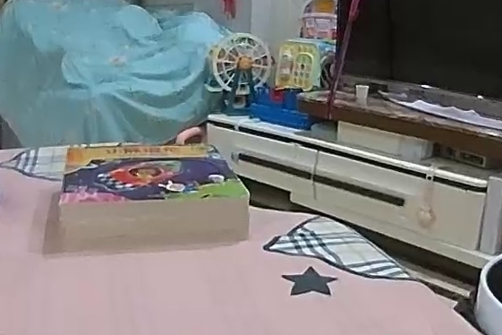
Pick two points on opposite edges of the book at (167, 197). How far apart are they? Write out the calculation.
Physical size ≈ 17.5 cm
Edges: (59, 197), (248, 197)
Apparent size = 248 − 59 = 189 px
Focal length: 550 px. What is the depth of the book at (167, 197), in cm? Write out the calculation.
Distance = focal length × physical size ÷ apparent size = 550 × 17.5 ÷ 189 = 50.9 cm
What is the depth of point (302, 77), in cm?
197.8
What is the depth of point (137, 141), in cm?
202.2
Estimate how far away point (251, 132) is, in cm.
197.9
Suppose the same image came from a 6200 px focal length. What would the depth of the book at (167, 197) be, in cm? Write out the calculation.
Distance = focal length × physical size ÷ apparent size = 6200 × 17.5 ÷ 189 = 574.1 cm
